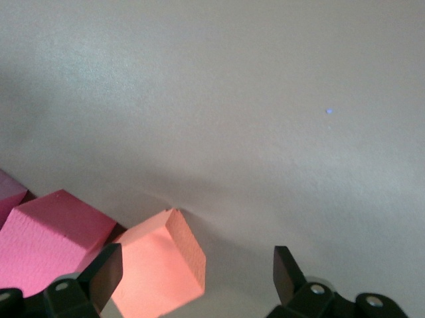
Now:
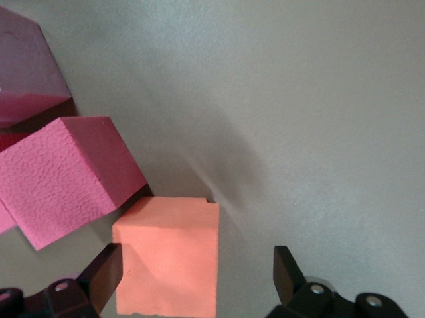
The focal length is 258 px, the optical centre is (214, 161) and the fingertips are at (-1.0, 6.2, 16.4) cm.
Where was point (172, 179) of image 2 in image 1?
[133, 209]
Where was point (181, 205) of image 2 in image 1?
[146, 223]
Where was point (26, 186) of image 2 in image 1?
[16, 270]
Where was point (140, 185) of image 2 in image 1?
[109, 226]
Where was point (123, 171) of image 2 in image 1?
[88, 222]
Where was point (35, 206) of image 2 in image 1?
[30, 281]
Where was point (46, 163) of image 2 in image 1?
[21, 245]
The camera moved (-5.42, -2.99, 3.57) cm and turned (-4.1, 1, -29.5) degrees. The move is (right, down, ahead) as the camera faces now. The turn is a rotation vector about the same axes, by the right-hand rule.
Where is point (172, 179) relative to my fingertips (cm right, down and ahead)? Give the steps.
Same point in image 1: (133, 209)
Lens distortion: small
Corrected for the turn = (133, 209) rotated by (4.1, -1, 29.5) degrees = (120, 144)
Shift in x = 120 − 172 = -52 px
Pixels from centre = 120 − 214 = -94 px
Depth = (focal length × move right − pixels from centre × move ahead) ÷ shift = (258 × (-5.42) − (-94) × 3.57) ÷ (-52) = (-1398.36 − (-335.58)) ÷ (-52) = -1062.78 ÷ (-52) = 20.4 cm
Right of the camera = (x − centre x) × depth ÷ focal length = (172 − 214) × 20.4 ÷ 258 = -3.3 cm
Down from the camera = (y − centre y) × depth ÷ focal length = (179 − 161) × 20.4 ÷ 258 = 1.4 cm
Offset = (right, down, depth) − fingertips = (-3.3, 1.4, 20.4) − (-1.0, 6.2, 16.4) = (-2.3, -4.8, 4.0) cm
Would the fingertips close on that exact spot? no
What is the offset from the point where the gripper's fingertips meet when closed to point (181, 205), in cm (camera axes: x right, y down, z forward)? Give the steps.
Same point in image 1: (146, 223)
Lens distortion: small
Corrected for the turn = (146, 223) rotated by (4.1, -1, 29.5) degrees = (125, 163)
Shift in x = 125 − 181 = -56 px
Pixels from centre = 125 − 214 = -89 px
Depth = (focal length × move right − pixels from centre × move ahead) ÷ shift = (258 × (-5.42) − (-89) × 3.57) ÷ (-56) = (-1398.36 − (-317.73)) ÷ (-56) = -1080.63 ÷ (-56) = 19.3 cm
Right of the camera = (x − centre x) × depth ÷ focal length = (181 − 214) × 19.3 ÷ 258 = -2.5 cm
Down from the camera = (y − centre y) × depth ÷ focal length = (205 − 161) × 19.3 ÷ 258 = 3.3 cm
Offset = (right, down, depth) − fingertips = (-2.5, 3.3, 19.3) − (-1.0, 6.2, 16.4) = (-1.5, -2.9, 2.9) cm
Would the fingertips close on that exact spot? no
